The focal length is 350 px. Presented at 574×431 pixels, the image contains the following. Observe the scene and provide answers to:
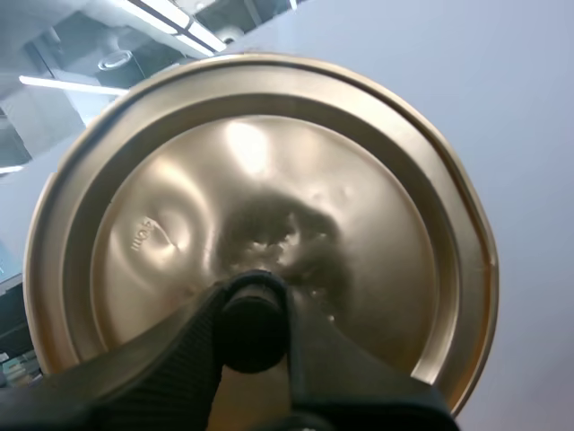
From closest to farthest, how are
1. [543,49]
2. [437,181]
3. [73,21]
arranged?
1. [437,181]
2. [543,49]
3. [73,21]

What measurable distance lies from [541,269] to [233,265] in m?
0.49

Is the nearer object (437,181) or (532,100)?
(437,181)

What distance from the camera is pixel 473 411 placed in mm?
561

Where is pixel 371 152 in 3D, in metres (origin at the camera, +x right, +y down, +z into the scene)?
(0.033, -0.024, 0.143)

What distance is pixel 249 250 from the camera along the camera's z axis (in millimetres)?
147

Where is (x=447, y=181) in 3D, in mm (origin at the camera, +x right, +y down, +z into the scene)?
(61, -11, 136)

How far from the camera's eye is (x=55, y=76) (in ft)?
10.01

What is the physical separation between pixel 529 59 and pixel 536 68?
14 mm

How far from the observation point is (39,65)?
3.03m

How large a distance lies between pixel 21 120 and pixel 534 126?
12.678ft

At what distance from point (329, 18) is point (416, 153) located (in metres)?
0.32

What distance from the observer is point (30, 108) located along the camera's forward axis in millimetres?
3048

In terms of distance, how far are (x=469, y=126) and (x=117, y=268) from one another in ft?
1.35

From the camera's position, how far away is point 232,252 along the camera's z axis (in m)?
0.15

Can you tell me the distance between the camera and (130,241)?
14.8 cm

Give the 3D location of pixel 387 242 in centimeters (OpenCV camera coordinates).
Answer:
(4.0, 1.3, 14.6)

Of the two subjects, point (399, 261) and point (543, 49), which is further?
point (543, 49)

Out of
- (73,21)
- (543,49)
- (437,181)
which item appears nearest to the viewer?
(437,181)

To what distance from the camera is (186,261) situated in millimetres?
148

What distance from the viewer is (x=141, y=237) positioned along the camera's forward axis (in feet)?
0.49

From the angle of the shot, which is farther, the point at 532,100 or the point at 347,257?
the point at 532,100

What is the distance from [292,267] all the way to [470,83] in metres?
0.37
